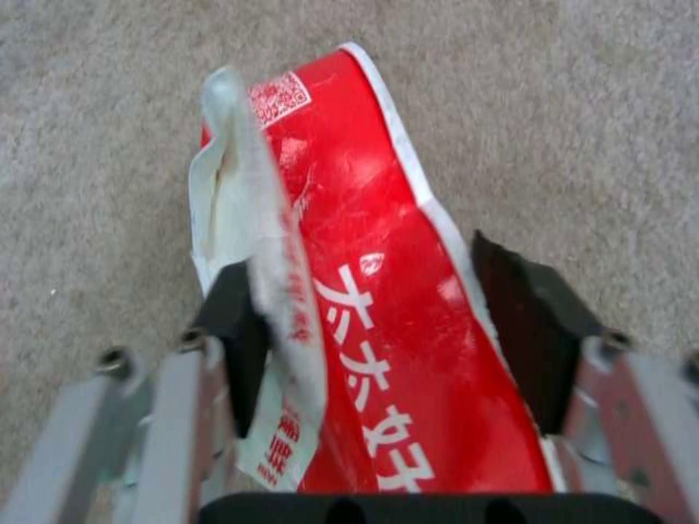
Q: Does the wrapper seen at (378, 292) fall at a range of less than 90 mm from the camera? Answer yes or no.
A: no
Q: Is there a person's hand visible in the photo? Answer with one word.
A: No
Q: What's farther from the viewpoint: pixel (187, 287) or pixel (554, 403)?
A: pixel (187, 287)
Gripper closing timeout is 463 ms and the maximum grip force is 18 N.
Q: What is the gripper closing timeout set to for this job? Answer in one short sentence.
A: The gripper closing timeout is 463 ms.
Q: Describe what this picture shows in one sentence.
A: A robot gripper with black fingertips is positioned around a crumpled red and white wrapper with white lettering, lying on a grey-beige carpet.
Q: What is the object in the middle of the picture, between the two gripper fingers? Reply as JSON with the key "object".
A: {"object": "red and white wrapper"}
